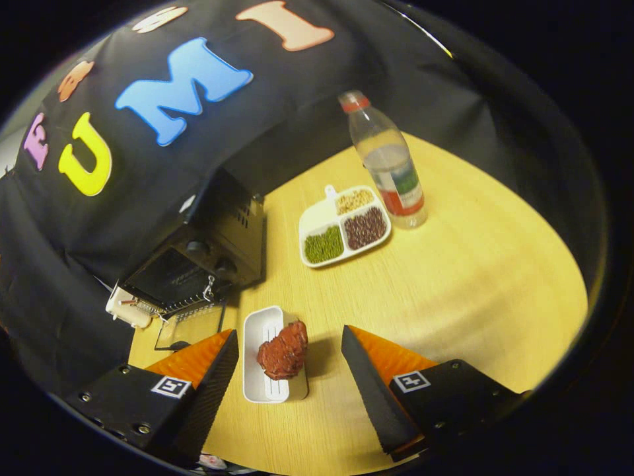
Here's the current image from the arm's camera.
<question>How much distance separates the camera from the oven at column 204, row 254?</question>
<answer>I'd say 0.293m.</answer>
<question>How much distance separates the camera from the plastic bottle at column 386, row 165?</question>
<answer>I'd say 0.208m.</answer>
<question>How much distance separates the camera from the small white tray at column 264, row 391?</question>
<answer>I'd say 0.209m.</answer>
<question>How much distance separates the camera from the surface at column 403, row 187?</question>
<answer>I'd say 0.228m.</answer>
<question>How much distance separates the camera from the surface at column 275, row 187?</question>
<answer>I'd say 0.565m.</answer>
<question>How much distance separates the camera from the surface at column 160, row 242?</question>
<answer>I'd say 0.271m.</answer>
